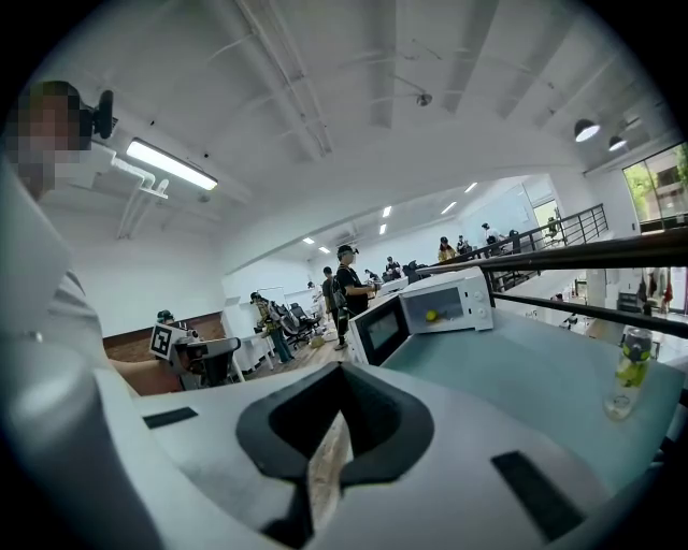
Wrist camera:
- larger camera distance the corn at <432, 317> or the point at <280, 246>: The point at <280, 246>.
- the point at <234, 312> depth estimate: 288 cm.
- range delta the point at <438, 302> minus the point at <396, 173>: -142 cm.
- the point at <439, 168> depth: 213 cm.
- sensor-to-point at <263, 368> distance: 281 cm.
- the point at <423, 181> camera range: 218 cm.
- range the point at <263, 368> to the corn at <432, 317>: 330 cm.
